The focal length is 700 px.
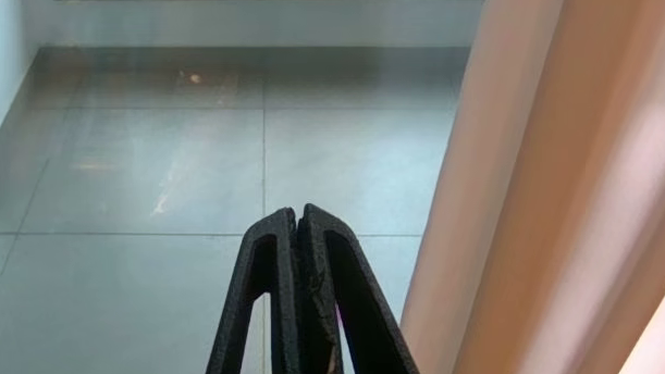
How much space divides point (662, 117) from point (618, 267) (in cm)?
13.0

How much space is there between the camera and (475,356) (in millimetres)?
623

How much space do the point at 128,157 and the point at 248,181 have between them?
12.6 centimetres

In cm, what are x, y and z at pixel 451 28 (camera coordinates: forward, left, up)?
(62.9, -9.8, 13.2)

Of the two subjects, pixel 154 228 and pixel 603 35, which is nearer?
pixel 603 35

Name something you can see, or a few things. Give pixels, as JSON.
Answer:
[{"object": "door glass", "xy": [150, 192]}]

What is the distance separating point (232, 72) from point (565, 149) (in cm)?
30.3

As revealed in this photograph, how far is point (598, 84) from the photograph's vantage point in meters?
0.484

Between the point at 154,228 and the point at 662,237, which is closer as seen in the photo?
the point at 662,237

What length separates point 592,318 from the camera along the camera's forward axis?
597 millimetres

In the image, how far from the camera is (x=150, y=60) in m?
0.646

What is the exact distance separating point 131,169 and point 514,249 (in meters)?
0.389

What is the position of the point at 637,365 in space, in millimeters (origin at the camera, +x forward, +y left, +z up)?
(857, -356, -213)

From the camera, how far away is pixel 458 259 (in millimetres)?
585

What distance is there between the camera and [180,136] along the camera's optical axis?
0.699m

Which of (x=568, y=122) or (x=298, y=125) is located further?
(x=298, y=125)

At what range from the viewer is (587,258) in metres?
0.564

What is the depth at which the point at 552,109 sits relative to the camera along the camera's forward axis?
495mm
